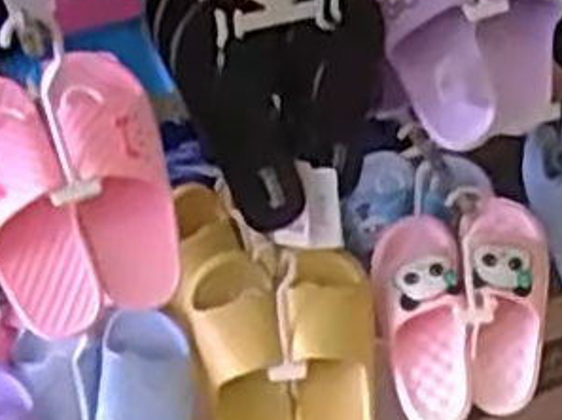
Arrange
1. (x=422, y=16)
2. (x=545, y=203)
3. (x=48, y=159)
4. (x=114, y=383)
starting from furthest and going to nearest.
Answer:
(x=545, y=203) > (x=114, y=383) > (x=422, y=16) > (x=48, y=159)

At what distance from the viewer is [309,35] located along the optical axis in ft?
3.433

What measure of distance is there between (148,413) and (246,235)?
0.709ft

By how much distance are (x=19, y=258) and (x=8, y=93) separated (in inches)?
5.59

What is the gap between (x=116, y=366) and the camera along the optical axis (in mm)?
1211

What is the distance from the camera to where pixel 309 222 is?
114.0 cm

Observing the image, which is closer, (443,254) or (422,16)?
(422,16)

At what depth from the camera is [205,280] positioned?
1268mm

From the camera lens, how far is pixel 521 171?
1.387m

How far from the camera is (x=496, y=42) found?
114.3 cm

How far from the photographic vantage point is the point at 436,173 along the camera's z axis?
132.7cm

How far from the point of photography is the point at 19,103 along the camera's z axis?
99.6cm

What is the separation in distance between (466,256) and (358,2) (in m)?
0.351

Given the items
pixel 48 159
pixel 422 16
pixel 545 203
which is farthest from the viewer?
pixel 545 203

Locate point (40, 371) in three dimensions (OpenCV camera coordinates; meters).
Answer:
(-0.256, 0.172, 1.218)

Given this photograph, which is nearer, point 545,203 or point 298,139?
point 298,139

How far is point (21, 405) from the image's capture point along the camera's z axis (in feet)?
3.776

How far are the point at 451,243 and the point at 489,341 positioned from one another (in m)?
0.119

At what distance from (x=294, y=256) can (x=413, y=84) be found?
0.223m

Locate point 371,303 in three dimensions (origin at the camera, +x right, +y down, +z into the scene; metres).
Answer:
(0.102, 0.106, 1.304)

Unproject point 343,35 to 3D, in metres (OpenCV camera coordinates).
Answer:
(0.056, -0.157, 1.060)

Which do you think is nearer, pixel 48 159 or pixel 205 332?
pixel 48 159

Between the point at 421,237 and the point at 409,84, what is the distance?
24.4cm
